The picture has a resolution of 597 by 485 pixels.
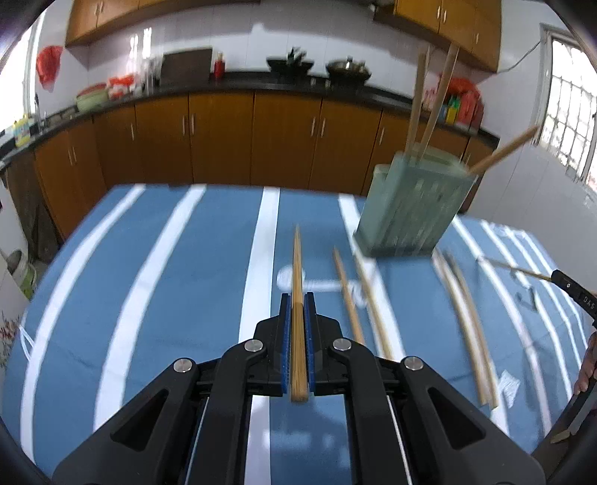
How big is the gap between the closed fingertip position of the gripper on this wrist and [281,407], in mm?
99

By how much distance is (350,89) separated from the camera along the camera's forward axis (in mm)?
1272

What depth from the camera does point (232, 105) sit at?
1071 millimetres

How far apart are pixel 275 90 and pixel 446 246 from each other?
1150mm

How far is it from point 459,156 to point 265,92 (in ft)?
4.767

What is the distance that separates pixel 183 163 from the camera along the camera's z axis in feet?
4.121

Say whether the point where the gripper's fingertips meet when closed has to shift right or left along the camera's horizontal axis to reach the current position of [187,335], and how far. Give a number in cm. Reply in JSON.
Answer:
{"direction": "left", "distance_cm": 10.2}

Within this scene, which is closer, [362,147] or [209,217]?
[209,217]

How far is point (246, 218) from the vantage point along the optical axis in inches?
12.86

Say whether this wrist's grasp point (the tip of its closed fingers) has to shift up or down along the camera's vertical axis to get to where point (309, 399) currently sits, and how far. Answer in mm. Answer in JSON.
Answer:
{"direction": "down", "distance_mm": 93}

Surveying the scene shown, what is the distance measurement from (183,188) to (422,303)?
414mm

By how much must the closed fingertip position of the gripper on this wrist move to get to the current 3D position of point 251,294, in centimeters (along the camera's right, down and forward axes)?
(-4.8, 1.9, 10.0)

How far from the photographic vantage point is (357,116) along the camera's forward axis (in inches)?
46.47

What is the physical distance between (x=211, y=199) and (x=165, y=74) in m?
1.713

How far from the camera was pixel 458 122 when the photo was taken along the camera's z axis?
1403mm

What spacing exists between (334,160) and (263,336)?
4.654 feet

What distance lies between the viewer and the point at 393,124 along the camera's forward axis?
47.87 inches

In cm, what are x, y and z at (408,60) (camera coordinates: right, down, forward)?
(92.5, -152.9, 131.4)

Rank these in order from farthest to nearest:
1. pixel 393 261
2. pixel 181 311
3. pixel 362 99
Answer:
pixel 362 99 > pixel 393 261 > pixel 181 311

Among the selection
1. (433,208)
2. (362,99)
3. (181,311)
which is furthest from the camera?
(362,99)

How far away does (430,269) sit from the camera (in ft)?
0.963

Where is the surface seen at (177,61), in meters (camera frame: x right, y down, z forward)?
(-0.903, -1.360, 1.150)

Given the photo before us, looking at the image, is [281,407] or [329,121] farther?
[329,121]

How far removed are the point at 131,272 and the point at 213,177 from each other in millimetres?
1261

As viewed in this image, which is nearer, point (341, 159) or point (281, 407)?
point (281, 407)

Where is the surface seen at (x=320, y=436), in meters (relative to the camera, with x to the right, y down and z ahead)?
(0.017, 0.151, 0.131)

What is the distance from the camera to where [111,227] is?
0.270m
